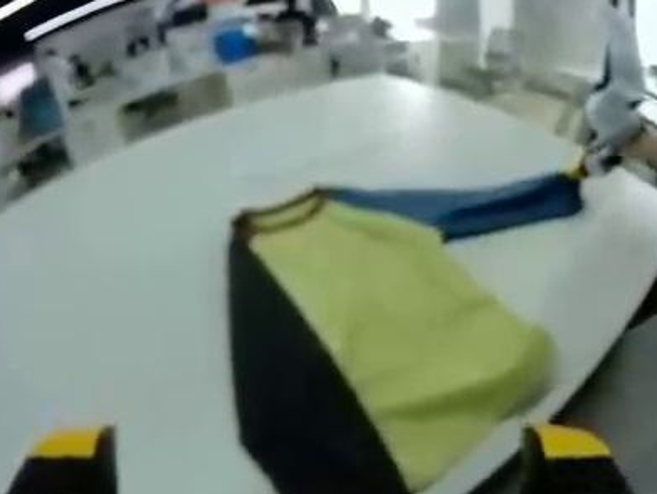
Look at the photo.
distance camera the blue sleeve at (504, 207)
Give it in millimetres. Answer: 501 mm from the camera.
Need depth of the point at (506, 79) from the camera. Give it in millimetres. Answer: Around 3169 mm.
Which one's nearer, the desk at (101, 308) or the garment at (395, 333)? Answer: The garment, it seems.
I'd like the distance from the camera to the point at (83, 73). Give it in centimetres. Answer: The point at (83, 73) sits about 425.4 cm away.
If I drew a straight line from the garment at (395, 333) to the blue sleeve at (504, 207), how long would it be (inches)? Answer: Estimated: 11.6 in.
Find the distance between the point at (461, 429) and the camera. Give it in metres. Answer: 0.257 m from the camera.
